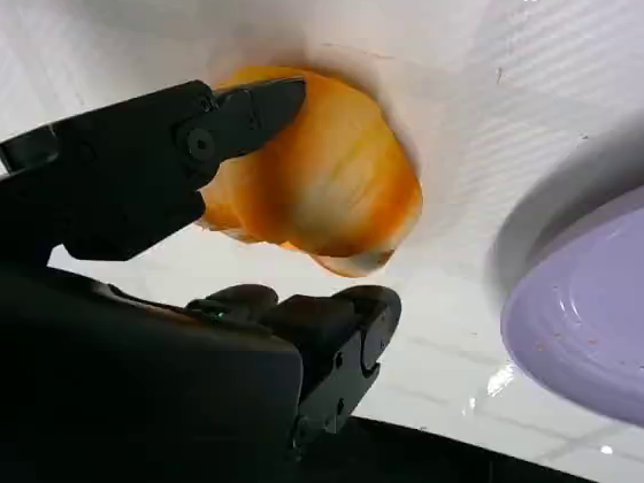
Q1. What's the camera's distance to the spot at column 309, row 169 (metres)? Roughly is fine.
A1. 0.15 metres.

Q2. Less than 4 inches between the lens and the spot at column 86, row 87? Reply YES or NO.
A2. NO

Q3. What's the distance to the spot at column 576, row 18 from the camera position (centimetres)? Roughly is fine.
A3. 12 centimetres or so.

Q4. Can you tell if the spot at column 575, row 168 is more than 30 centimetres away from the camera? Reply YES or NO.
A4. NO

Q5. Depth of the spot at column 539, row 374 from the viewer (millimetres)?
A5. Roughly 222 millimetres.

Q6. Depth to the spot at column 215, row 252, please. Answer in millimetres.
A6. It's roughly 271 millimetres from the lens.

